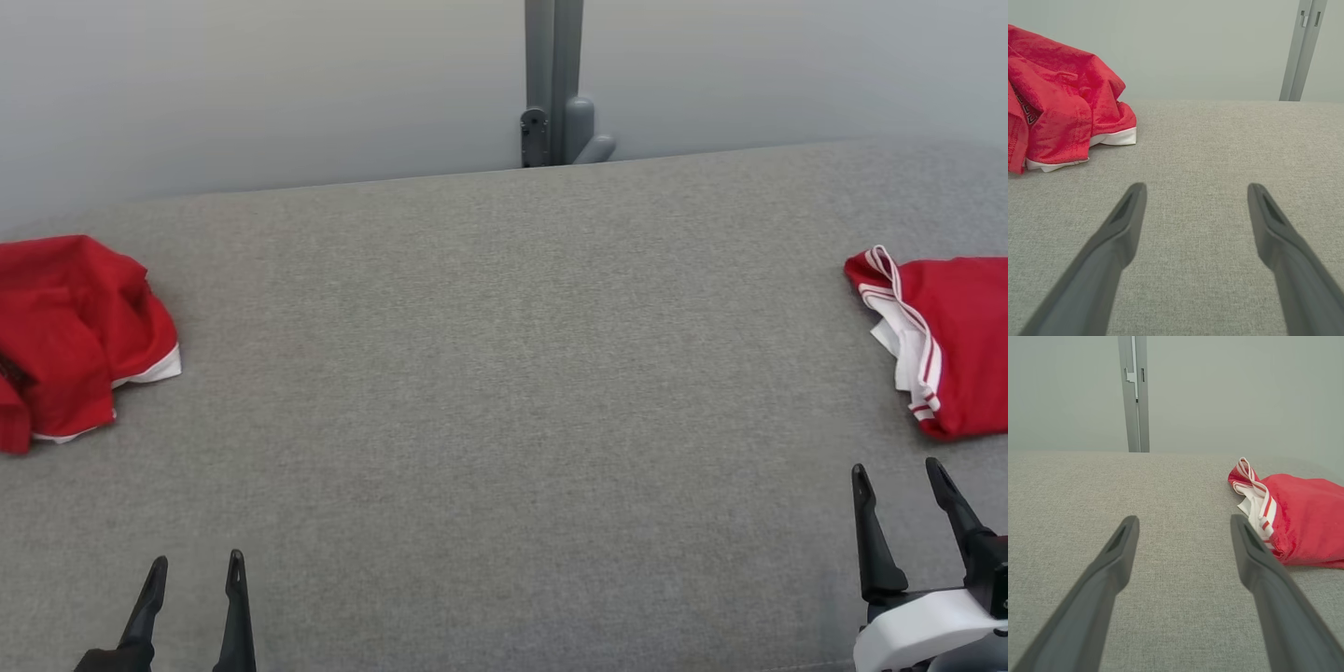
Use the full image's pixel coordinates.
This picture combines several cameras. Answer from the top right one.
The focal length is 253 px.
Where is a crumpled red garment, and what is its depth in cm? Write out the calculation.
Pixel: (1040, 98)
Edge pixels: (1018, 27), (1065, 166)
Size in pixels = sqrt((1065 - 1018)^2 + (166 - 27)^2) = 147 px
Actual size ≈ 15.6 cm
Distance from the camera = focal length * actual size / size in pixels = 253 * 15.6 / 147 = 26.8 cm
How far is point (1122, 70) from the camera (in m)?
0.673
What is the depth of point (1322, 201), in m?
0.238
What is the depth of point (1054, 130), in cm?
25.5
